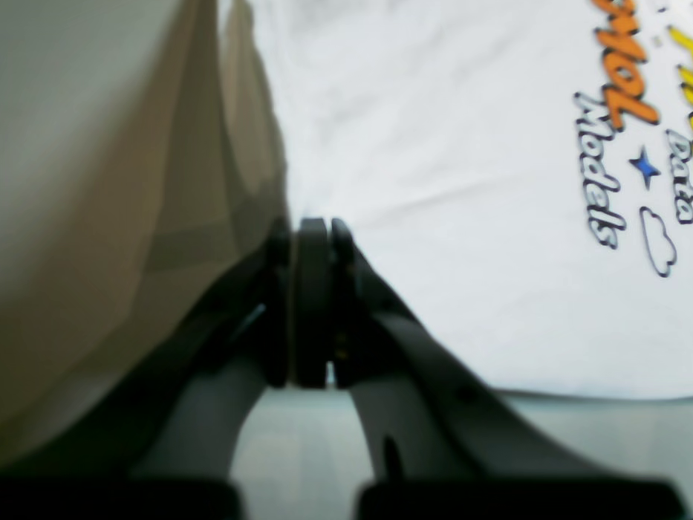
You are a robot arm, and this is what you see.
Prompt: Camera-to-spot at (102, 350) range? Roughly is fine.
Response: It's about 5 inches away.

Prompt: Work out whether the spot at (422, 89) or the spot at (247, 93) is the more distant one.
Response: The spot at (422, 89), I'd say.

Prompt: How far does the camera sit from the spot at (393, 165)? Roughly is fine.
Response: Maybe 7 inches.

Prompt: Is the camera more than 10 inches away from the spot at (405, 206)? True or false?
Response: False.

